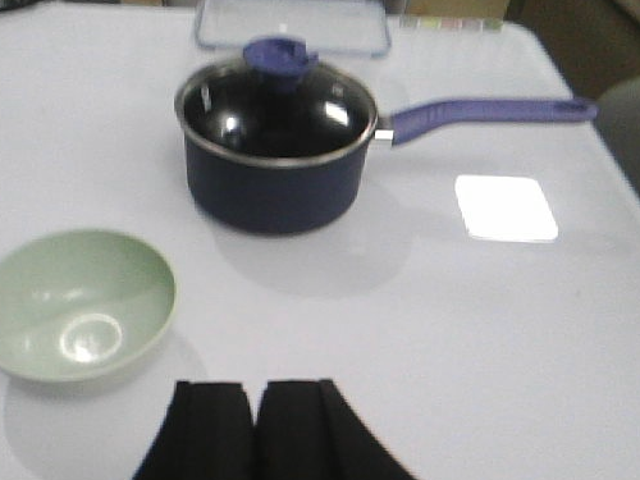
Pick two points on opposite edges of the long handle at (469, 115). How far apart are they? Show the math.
Physical size ≈ 16.4 cm
Edge pixels: (388, 126), (590, 101)
Size in the image = √((590 − 388)² + (126 − 101)²) = 204 px
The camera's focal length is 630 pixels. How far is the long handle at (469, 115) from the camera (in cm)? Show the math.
Depth = focal length × physical size ÷ size in the image = 630 × 16.4 ÷ 204 = 50.6 cm
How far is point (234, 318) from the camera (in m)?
0.48
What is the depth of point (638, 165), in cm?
65.6
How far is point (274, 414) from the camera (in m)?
0.10
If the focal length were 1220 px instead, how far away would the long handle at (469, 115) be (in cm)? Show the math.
Depth = focal length × physical size ÷ size in the image = 1220 × 16.4 ÷ 204 = 98.1 cm
